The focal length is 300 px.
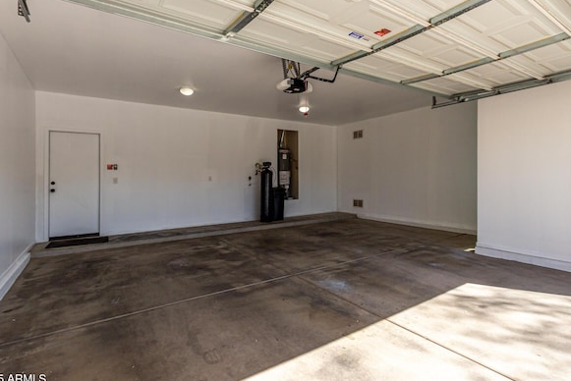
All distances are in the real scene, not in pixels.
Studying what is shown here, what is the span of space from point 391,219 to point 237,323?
6208 mm

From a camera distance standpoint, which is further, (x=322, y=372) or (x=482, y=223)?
(x=482, y=223)

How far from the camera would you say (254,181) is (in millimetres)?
8012

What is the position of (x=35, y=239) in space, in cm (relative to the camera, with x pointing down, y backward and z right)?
(89, -556, -458)

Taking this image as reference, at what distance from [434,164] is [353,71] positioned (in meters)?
4.28

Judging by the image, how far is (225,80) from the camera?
4856mm

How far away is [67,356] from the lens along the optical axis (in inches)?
86.8

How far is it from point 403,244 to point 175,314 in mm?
4259

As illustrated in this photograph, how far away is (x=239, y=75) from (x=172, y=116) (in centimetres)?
287

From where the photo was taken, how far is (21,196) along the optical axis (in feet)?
14.7

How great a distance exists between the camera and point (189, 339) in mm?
2414

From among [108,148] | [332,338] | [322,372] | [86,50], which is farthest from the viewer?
[108,148]

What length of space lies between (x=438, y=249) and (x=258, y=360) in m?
4.16

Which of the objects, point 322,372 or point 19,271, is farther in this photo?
point 19,271

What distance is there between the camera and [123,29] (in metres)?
3.22

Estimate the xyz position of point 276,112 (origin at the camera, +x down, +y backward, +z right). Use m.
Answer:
(-1.95, -7.38, -0.21)

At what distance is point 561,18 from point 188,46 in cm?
368

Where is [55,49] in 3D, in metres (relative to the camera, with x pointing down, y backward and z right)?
(-1.77, -3.78, -2.89)

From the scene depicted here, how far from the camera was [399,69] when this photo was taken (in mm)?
3665

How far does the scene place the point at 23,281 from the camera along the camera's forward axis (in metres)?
3.78

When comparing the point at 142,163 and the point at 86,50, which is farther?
the point at 142,163

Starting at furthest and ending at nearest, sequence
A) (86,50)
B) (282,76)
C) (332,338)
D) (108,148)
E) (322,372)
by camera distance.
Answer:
(108,148) → (282,76) → (86,50) → (332,338) → (322,372)

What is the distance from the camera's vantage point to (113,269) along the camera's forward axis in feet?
13.9
